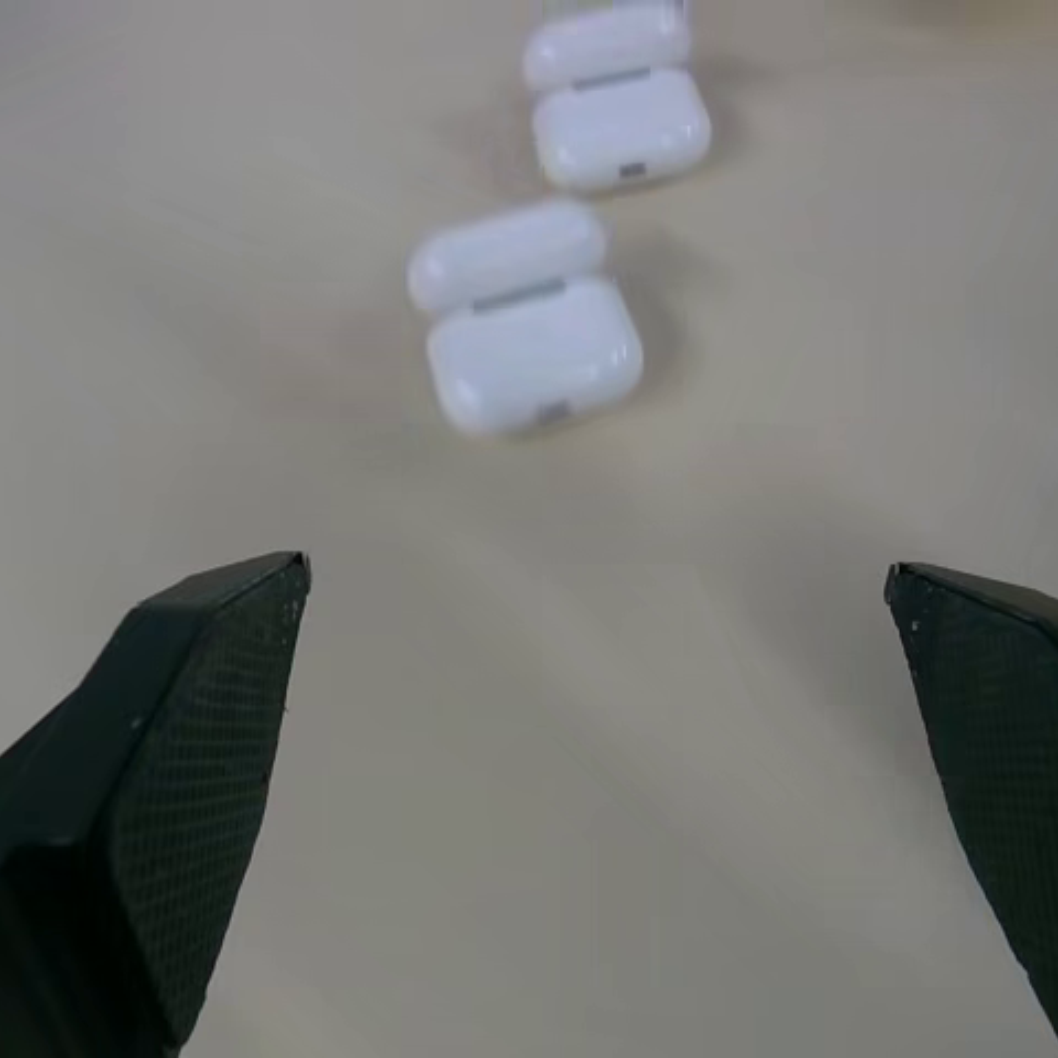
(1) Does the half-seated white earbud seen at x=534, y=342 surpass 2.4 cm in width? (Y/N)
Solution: Y
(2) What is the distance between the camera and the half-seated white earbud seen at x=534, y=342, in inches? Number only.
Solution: 8.2
